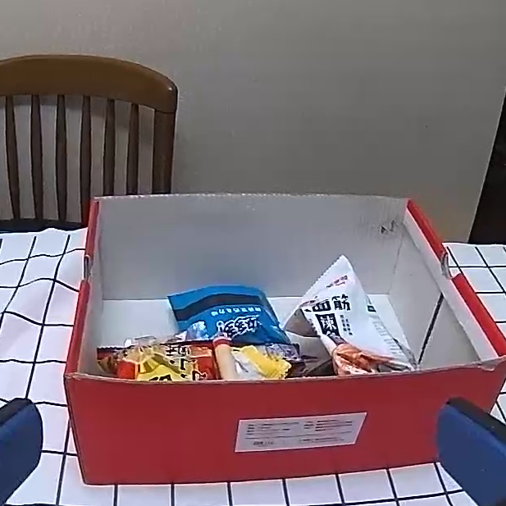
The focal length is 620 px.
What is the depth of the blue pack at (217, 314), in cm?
52.2
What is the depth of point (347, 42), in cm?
119.5
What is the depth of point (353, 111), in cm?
128.4
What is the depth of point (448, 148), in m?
1.369
